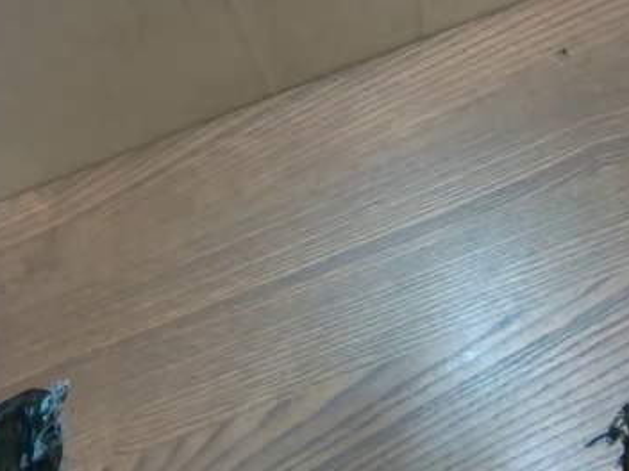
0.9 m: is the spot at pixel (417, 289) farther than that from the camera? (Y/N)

N

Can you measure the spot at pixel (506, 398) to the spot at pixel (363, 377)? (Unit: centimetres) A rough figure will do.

10 cm

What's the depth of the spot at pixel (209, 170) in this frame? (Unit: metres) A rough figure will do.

0.52 m

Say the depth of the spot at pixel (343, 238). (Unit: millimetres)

475 mm

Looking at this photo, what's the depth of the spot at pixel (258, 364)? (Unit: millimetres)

456 mm

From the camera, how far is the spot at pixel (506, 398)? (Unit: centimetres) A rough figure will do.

41 cm

